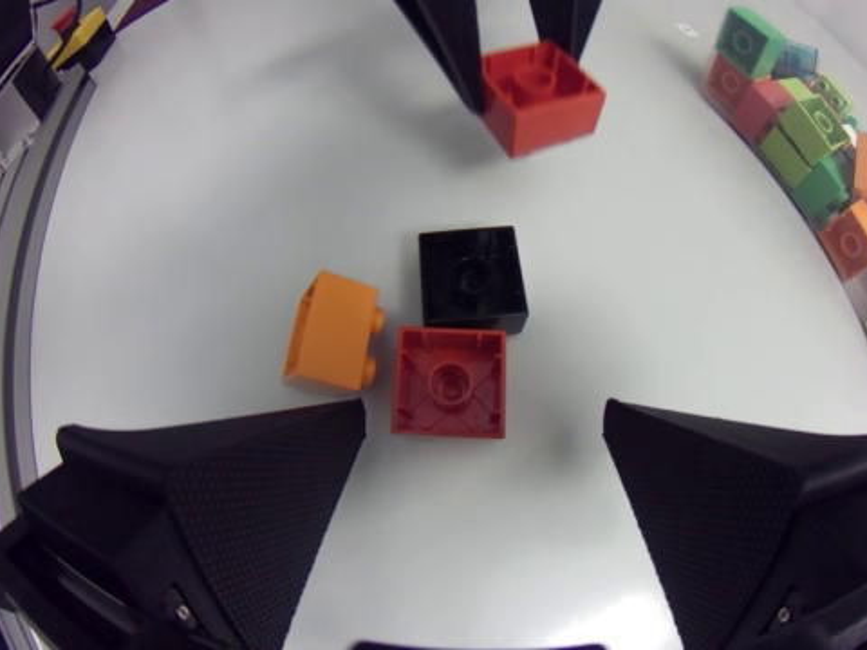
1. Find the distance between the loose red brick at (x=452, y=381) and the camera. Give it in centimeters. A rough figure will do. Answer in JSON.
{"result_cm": 12}
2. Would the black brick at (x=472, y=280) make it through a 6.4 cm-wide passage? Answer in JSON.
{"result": true}
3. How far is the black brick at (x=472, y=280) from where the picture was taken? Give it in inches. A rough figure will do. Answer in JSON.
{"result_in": 5}
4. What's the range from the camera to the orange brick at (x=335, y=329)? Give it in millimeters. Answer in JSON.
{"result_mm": 109}
